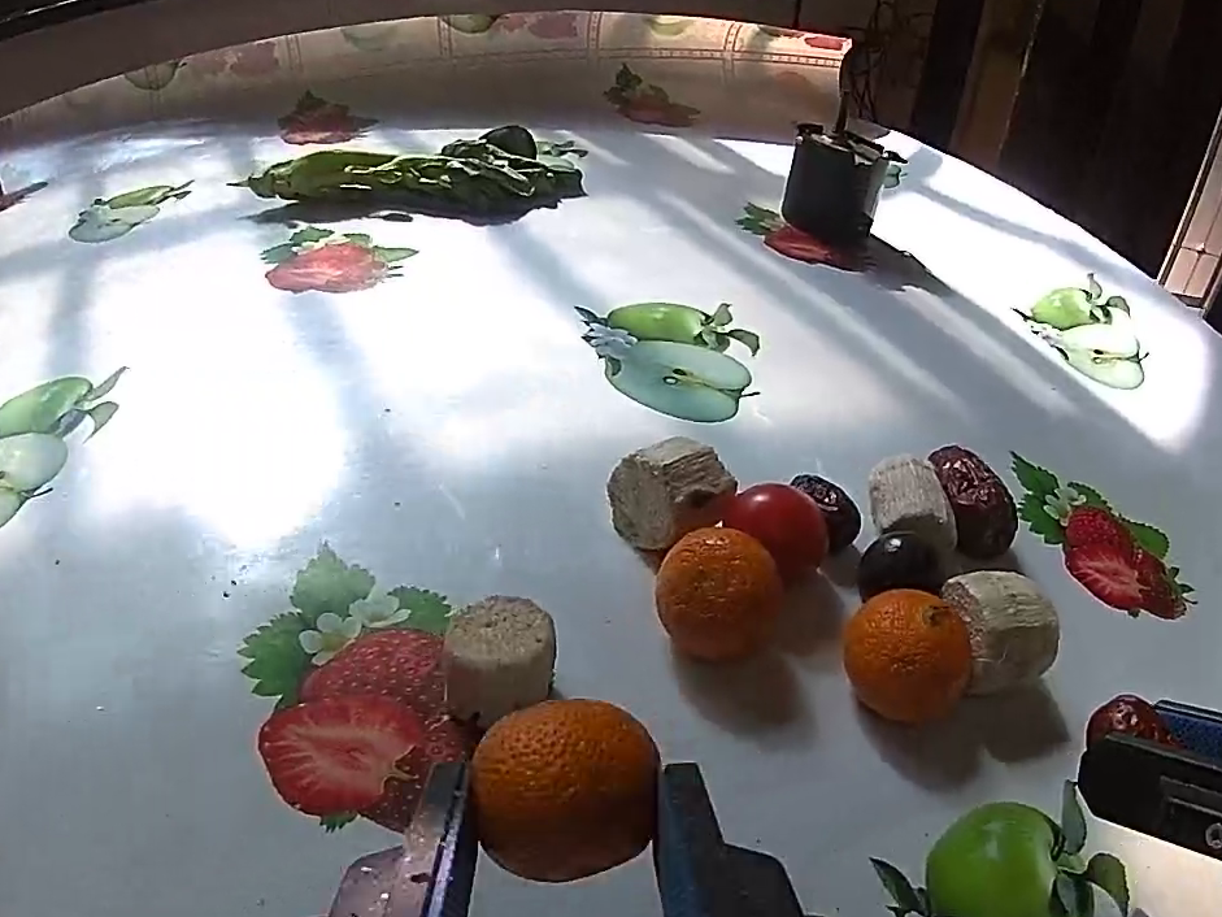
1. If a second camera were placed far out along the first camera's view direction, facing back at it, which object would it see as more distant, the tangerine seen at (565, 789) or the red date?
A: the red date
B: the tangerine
B: the tangerine
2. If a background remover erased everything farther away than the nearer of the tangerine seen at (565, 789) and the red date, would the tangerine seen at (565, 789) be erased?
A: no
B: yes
A: no
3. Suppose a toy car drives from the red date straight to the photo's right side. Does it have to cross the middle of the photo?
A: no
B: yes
A: no
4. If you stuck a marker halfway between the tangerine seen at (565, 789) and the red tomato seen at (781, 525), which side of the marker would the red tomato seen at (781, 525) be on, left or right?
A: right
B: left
A: right
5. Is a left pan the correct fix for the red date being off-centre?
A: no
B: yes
A: no
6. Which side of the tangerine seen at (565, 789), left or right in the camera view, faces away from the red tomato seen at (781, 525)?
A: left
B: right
A: left
